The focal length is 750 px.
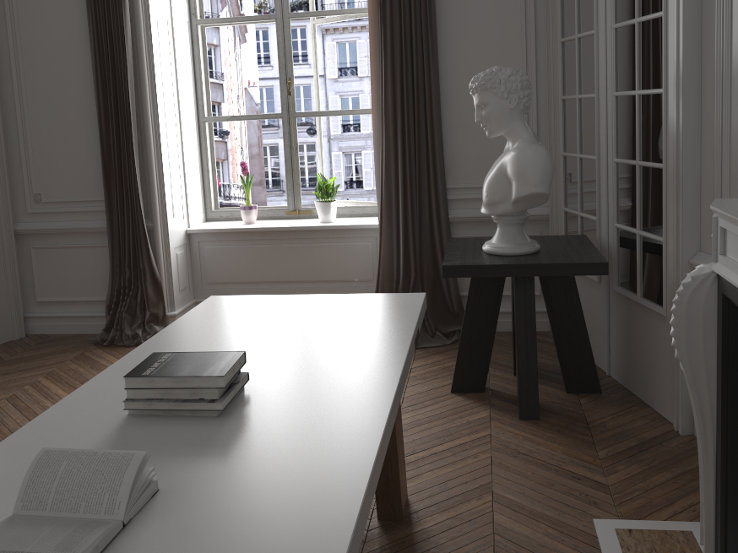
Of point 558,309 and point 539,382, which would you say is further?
point 539,382

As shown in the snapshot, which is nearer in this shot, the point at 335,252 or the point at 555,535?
the point at 555,535

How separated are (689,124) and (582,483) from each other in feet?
4.99

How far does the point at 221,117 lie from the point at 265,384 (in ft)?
13.0

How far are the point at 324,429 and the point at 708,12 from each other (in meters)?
2.34

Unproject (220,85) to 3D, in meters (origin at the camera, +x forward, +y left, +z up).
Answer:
(8.31, 1.68, 2.16)

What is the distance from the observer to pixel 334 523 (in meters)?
1.38

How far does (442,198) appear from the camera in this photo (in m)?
4.79

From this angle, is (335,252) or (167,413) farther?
(335,252)

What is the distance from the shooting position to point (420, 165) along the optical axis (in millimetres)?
4683

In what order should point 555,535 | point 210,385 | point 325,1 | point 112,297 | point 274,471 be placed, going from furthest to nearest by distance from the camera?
point 325,1 > point 112,297 > point 555,535 > point 210,385 > point 274,471

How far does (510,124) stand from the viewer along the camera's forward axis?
11.7ft

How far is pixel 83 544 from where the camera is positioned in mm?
1293

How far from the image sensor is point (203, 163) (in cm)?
574

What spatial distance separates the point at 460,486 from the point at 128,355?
140 centimetres

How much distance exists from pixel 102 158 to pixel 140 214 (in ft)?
1.48

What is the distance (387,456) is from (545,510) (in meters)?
0.63

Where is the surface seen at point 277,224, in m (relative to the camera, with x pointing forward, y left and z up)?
(5.47, 0.67, 0.38)

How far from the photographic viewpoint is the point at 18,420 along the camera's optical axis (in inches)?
154

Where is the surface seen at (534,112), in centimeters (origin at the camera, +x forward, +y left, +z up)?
(465, -105, 104)

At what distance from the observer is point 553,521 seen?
2744 millimetres

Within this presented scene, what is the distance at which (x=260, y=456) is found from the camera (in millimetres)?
1656

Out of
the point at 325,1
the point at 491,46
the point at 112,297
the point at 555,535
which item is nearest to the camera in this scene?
the point at 555,535
